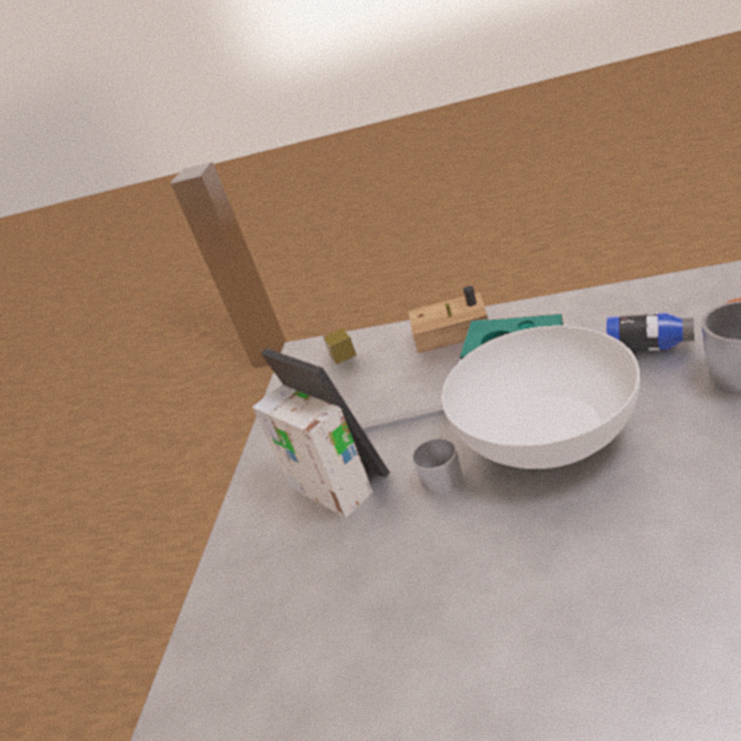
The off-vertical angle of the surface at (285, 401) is 90°.
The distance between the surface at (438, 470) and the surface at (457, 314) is 33cm.
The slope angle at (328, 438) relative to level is 90°.
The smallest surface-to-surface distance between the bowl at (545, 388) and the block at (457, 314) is 14cm.
